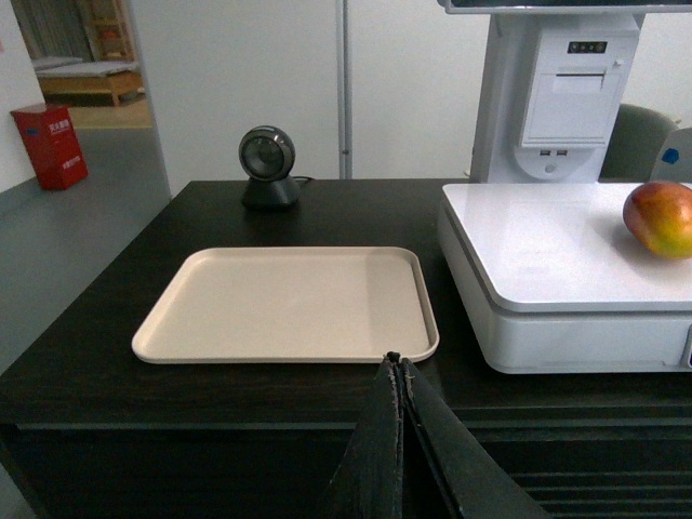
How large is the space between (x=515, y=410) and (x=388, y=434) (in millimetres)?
332

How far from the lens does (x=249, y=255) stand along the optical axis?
59.8 centimetres

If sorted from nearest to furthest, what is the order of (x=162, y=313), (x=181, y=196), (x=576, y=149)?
(x=162, y=313) → (x=576, y=149) → (x=181, y=196)

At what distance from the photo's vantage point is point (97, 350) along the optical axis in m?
0.435

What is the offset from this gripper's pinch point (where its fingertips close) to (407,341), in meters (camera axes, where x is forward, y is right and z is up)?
(0.340, 0.041, -0.050)

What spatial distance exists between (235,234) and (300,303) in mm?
225

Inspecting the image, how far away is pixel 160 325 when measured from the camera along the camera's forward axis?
18.34 inches

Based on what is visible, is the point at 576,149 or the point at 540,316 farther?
the point at 576,149

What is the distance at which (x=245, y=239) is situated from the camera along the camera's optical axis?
2.131 feet

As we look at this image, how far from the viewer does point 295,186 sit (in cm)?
77.2

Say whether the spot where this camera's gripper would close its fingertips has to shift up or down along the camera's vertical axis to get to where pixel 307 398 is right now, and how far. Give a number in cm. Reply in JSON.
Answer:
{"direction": "down", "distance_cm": 9.0}

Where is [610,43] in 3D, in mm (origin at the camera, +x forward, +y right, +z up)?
(538, 314, 282)

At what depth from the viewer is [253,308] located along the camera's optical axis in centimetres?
49.6

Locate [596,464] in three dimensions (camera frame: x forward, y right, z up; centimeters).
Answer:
(39.2, 21.6, -17.7)

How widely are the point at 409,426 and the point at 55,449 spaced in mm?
441

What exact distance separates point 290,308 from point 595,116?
0.475 meters

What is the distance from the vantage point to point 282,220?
0.711 meters

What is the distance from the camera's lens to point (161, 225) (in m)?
0.697

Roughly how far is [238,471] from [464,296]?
27.9cm

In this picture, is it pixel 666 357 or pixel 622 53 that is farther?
pixel 622 53

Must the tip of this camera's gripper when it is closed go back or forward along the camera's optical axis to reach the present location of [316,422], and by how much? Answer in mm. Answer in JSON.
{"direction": "forward", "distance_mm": 272}

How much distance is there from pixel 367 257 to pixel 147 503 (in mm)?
368

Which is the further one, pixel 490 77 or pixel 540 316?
pixel 490 77

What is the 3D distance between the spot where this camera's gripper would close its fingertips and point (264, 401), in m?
0.306

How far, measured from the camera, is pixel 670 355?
0.366m

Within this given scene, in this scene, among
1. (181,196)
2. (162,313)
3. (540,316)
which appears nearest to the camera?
(540,316)

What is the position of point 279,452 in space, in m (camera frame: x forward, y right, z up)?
(0.383, -0.069, -0.162)
